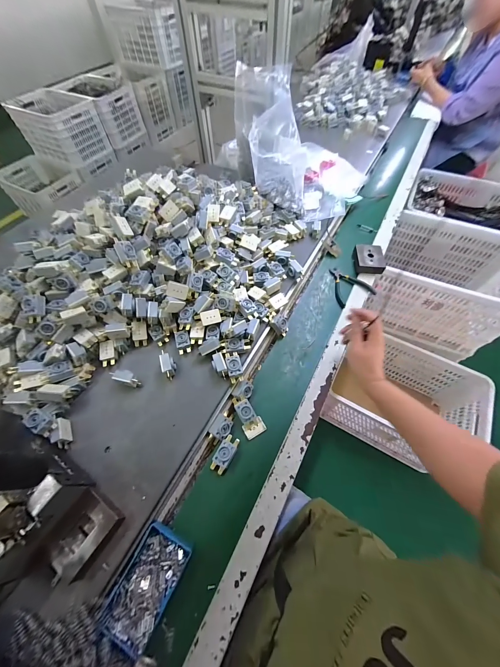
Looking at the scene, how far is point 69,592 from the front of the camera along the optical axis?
31.4 centimetres

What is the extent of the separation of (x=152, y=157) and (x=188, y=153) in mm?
1581

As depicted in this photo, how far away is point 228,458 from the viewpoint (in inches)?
16.16

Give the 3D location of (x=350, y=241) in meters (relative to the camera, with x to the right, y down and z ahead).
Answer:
(0.280, -0.258, 0.691)

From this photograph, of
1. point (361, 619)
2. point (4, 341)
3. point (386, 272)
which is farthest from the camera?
point (386, 272)

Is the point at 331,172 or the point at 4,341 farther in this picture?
the point at 331,172

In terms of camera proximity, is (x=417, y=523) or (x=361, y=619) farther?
(x=417, y=523)

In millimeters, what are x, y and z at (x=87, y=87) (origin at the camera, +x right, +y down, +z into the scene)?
(-1168, -1770, 1777)

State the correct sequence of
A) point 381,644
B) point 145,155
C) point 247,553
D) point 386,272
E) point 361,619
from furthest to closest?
point 145,155, point 386,272, point 247,553, point 361,619, point 381,644

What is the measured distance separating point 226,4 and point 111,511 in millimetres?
1020

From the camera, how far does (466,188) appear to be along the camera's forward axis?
1072 mm

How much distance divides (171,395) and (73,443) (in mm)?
168

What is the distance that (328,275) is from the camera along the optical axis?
0.631 metres

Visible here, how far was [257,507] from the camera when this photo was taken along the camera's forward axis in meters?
0.386

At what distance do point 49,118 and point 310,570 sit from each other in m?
2.396

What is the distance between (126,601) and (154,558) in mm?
50

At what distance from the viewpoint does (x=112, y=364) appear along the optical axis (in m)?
0.470

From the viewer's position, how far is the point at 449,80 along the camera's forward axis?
1096mm

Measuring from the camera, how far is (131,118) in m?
1.820

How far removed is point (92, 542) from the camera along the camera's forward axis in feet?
1.052

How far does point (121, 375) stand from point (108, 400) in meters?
0.049

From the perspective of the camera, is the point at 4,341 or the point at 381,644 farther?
the point at 4,341

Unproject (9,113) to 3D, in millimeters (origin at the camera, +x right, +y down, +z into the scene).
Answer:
(-1662, -1519, 1711)
